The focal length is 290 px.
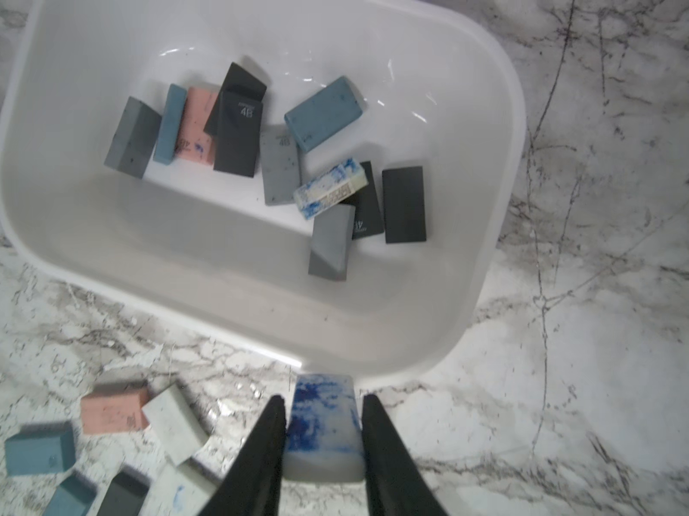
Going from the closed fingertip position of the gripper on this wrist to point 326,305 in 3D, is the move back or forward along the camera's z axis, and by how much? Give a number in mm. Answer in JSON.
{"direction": "forward", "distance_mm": 98}

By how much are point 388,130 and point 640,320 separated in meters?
0.20

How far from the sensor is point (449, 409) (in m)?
0.20

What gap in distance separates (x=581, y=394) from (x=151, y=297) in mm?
263

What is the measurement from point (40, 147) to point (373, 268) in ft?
0.67

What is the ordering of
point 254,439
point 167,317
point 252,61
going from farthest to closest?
point 252,61 > point 167,317 > point 254,439

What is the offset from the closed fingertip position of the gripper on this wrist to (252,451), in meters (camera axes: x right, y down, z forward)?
(-0.016, -0.005, -0.027)

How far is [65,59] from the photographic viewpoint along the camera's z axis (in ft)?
0.48

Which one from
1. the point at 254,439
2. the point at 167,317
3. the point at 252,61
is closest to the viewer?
the point at 254,439

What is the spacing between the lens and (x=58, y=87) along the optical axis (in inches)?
5.84

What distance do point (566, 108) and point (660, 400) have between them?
0.601ft

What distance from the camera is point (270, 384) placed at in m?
0.20

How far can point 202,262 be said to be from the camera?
197 mm

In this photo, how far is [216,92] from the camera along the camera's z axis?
18.9 cm

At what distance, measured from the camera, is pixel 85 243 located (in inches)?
6.21

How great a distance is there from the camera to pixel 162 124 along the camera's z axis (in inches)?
6.91

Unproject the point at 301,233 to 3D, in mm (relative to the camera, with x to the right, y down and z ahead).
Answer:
(-30, -16, 195)

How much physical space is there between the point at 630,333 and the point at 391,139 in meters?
0.19

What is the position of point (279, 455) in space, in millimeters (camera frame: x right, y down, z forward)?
(-18, 49, 77)

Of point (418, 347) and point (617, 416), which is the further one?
point (617, 416)

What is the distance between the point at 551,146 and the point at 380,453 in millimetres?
209

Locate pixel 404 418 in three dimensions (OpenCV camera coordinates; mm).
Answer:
(39, 100, 201)

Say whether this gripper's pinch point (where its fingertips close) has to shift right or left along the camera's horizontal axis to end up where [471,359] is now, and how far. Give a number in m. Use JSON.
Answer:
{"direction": "right", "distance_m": 0.089}

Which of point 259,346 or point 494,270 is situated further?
point 494,270

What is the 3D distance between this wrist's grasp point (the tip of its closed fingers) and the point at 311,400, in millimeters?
14

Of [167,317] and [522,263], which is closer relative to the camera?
[167,317]

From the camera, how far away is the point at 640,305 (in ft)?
0.65
